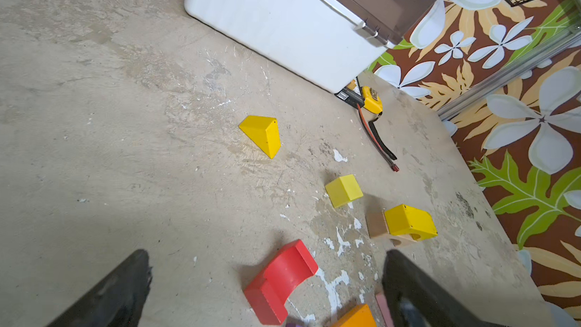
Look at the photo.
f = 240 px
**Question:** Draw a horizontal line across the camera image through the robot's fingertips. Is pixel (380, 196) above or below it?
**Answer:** above

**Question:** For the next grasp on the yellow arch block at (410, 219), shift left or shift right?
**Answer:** right

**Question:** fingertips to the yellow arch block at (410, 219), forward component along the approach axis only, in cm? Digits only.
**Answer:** 14.8

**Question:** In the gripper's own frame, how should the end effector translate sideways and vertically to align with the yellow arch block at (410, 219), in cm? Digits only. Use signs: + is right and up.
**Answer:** (17.6, -13.2)

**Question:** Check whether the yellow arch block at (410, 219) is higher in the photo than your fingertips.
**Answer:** yes

